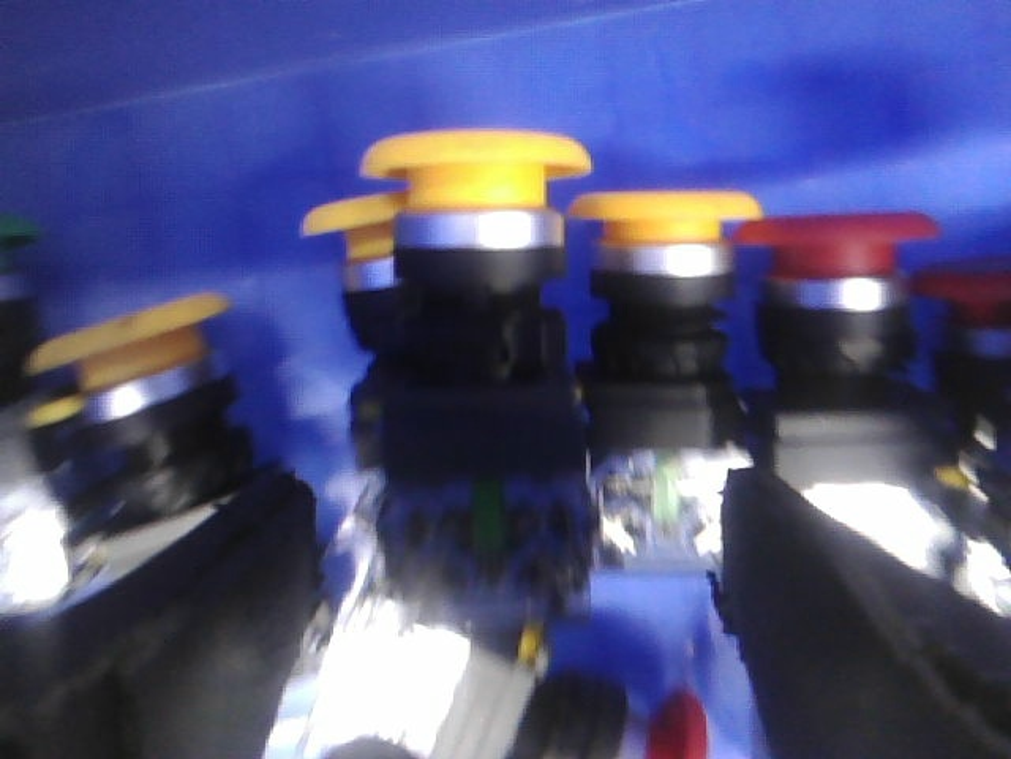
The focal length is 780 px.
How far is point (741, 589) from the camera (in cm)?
10.5
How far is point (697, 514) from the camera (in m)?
0.15
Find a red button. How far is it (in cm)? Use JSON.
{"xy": [838, 245], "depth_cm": 14.1}
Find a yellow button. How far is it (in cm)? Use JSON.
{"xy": [458, 169], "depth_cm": 12.7}
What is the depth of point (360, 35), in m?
0.16
